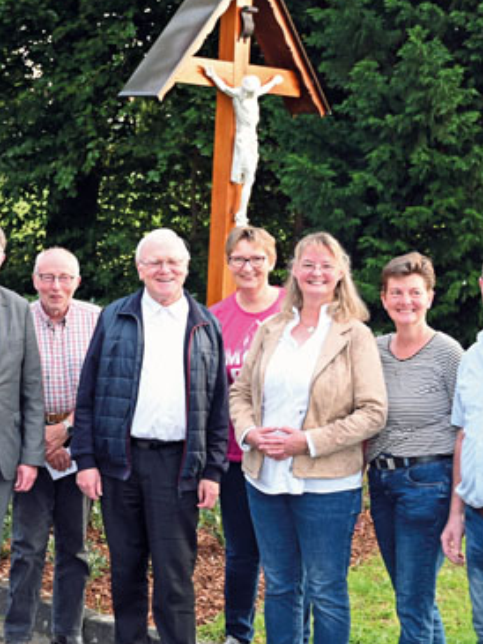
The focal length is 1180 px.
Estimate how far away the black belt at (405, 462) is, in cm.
479.7
